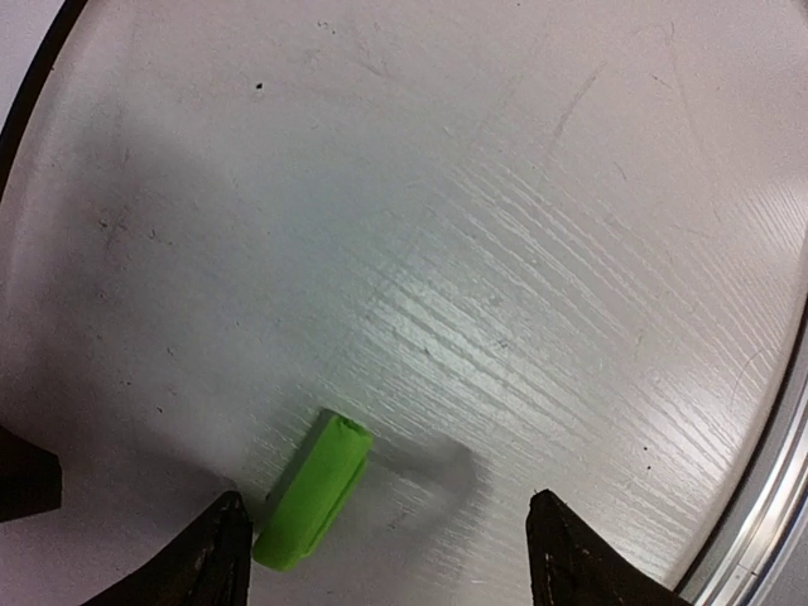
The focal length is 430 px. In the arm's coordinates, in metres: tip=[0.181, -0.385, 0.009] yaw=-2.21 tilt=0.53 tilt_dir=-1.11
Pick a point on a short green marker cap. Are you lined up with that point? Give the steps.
Short green marker cap: at (312, 489)
Going straight down, the gripper lands at: (384, 496)
Gap right in the image ≈ -0.018 m
Gap up in the image ≈ 0.006 m
Image right, in the arm's axes = (cos(yaw), sin(yaw)) = (cos(-2.21), sin(-2.21)) = (-0.597, -0.803)
Image up, in the arm's axes = (-sin(yaw), cos(yaw)) = (0.803, -0.597)
Move = gap right * image right + gap up * image up = -0.018 * (-0.597, -0.803) + 0.006 * (0.803, -0.597) = (0.016, 0.011) m
Target = tip + move = (0.181, -0.385) + (0.016, 0.011) = (0.197, -0.374) m
Distance to move = sqrt(0.016^2 + 0.011^2) = 0.019 m
Lined up (within 0.02 m)? 0.019 < 0.02, so yes
